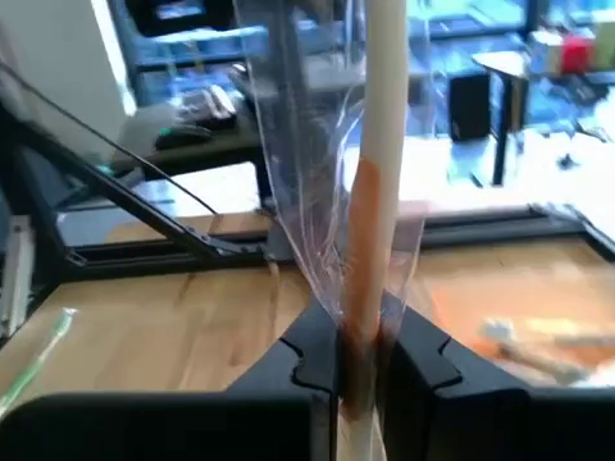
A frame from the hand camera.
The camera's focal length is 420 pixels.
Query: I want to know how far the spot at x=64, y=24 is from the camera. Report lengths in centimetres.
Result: 297cm.
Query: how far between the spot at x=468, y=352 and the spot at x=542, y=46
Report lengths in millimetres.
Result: 2271mm.
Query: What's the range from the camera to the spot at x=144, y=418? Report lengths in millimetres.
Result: 35mm.
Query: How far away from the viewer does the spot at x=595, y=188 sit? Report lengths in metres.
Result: 2.55m.
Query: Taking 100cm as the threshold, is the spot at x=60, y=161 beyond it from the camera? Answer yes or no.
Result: No.
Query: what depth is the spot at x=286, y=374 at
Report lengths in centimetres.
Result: 6cm.
